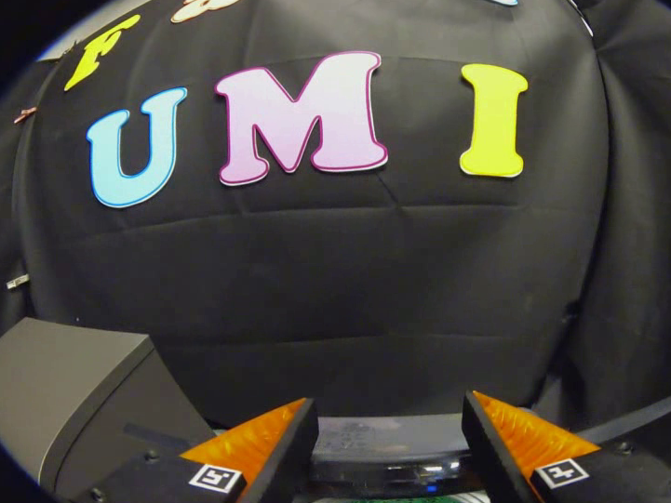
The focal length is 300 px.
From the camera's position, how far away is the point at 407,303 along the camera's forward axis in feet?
2.231

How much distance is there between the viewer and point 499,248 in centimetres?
62.7

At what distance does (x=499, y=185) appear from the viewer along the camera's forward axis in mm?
584

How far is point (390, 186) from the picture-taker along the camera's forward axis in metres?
0.604

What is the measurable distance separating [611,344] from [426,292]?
0.533 meters

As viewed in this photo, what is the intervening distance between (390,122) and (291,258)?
1.277ft

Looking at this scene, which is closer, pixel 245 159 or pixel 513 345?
pixel 245 159

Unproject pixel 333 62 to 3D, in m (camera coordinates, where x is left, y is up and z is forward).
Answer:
(0.027, 0.457, 0.523)

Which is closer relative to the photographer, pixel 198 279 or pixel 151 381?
pixel 151 381

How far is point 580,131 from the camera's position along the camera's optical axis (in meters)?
0.508

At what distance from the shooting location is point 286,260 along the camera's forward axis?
66.6 centimetres

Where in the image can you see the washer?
[397, 443]

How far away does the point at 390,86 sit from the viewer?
0.535 meters

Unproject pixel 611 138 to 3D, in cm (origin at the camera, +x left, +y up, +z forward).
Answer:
(-67.3, 37.3, 48.4)

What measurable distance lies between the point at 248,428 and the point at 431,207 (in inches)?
23.30

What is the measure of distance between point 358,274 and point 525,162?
0.481m

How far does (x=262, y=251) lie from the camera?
0.663m

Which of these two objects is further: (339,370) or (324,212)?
(339,370)
